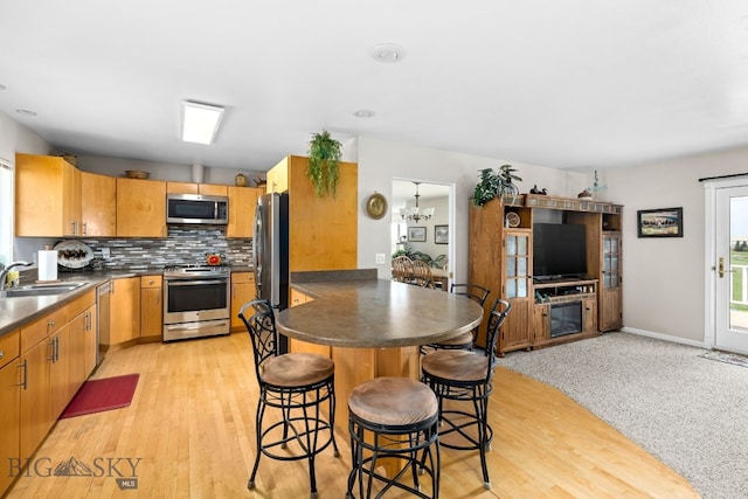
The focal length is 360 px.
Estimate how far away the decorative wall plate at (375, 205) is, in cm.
382.4
